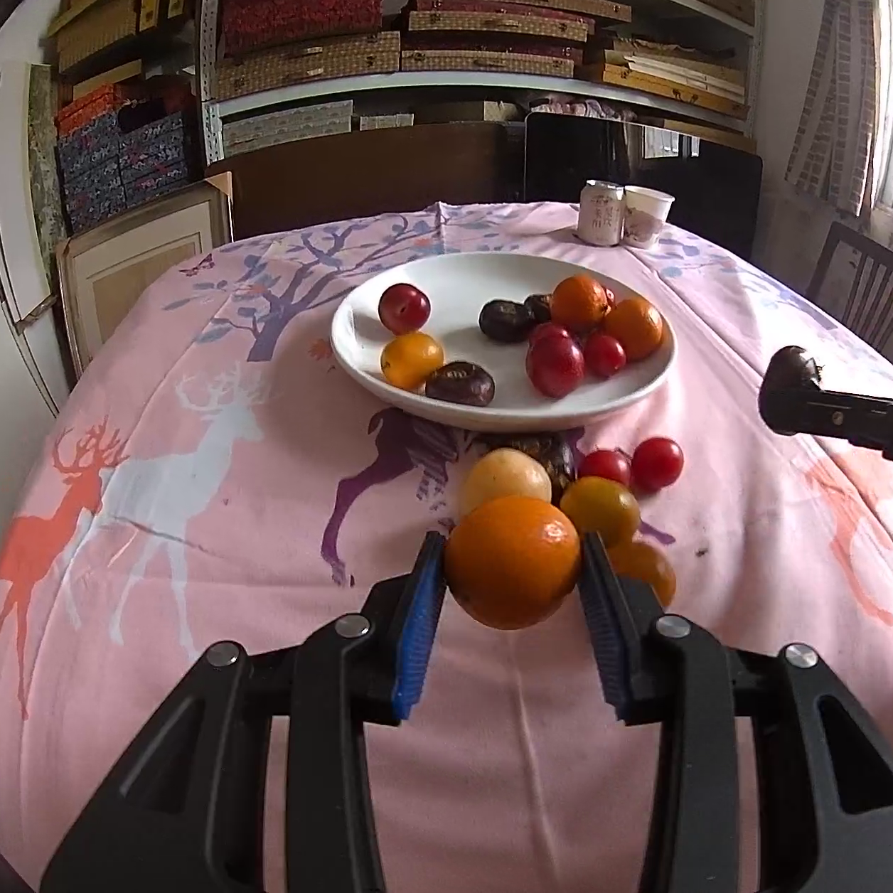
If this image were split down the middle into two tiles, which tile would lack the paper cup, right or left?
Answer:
left
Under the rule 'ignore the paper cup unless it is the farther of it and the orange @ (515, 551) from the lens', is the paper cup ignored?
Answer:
no
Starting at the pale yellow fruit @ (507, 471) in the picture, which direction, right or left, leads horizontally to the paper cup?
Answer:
right
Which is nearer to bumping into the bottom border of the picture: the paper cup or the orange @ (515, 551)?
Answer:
the orange
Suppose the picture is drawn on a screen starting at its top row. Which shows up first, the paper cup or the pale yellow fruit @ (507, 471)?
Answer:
the paper cup
